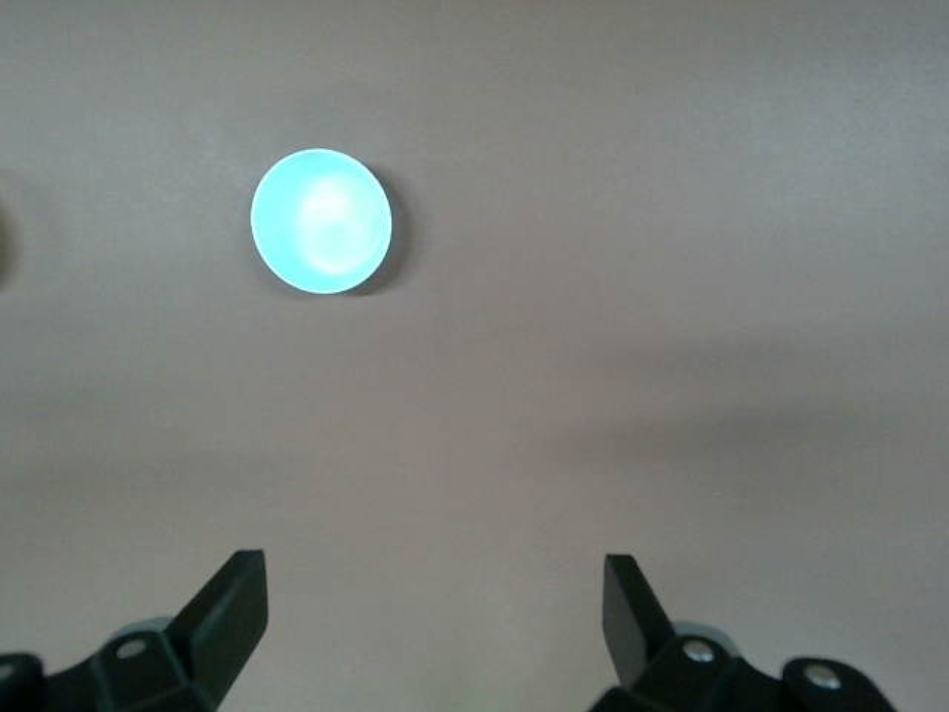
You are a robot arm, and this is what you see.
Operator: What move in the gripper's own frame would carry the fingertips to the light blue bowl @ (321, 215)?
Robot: 0.130 m left, 0.147 m up and 0.381 m forward
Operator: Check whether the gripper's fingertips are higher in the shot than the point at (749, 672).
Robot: yes
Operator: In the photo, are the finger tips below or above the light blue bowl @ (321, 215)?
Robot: below
